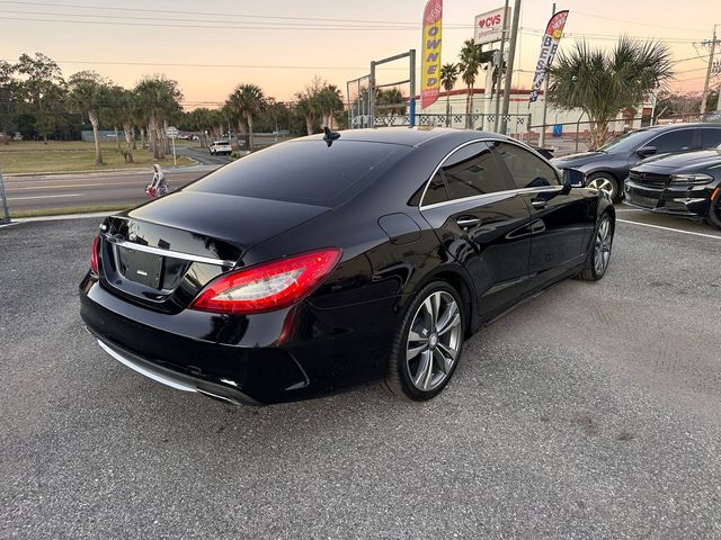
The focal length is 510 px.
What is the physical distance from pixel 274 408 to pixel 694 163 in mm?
7455

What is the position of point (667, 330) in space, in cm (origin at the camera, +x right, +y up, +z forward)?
(238, -47, 392)

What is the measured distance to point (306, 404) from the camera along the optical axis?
289 centimetres

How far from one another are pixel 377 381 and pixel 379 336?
0.91ft

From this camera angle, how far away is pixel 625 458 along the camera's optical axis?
7.88 ft

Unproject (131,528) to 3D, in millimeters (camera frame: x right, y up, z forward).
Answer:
(-901, -1016, 1991)

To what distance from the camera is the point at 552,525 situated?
6.56ft

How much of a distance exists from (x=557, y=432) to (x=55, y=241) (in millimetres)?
6859

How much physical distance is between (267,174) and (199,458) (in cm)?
162

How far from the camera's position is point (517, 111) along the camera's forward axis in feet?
174

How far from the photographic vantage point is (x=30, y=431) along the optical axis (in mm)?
2627

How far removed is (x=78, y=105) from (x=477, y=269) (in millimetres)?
49152

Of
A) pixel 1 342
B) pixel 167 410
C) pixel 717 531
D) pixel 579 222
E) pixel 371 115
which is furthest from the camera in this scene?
pixel 371 115

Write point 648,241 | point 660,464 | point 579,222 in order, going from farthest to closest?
point 648,241, point 579,222, point 660,464

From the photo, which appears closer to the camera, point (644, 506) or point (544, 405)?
point (644, 506)

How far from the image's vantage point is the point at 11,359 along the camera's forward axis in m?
3.44

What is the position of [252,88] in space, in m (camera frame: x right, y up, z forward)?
(-13.86, 23.44, 65.25)

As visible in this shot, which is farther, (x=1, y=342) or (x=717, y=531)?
(x=1, y=342)

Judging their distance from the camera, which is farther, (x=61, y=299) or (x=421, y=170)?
(x=61, y=299)

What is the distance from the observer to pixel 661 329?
3947 mm

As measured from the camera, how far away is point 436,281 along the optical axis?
277cm

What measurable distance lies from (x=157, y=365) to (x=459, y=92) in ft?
226

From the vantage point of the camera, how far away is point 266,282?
212 cm
